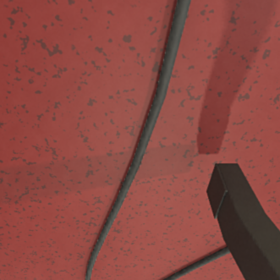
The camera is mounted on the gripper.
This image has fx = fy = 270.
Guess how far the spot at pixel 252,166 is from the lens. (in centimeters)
15.9 centimeters.
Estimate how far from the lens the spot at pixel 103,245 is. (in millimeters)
It's about 204 millimeters away.
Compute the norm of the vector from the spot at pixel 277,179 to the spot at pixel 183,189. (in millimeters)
I get 54 millimeters.
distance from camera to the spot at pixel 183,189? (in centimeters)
It's roughly 16.8 centimeters from the lens.
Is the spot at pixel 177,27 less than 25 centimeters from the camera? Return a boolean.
True
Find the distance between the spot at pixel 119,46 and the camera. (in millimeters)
I'd estimate 108 millimeters.
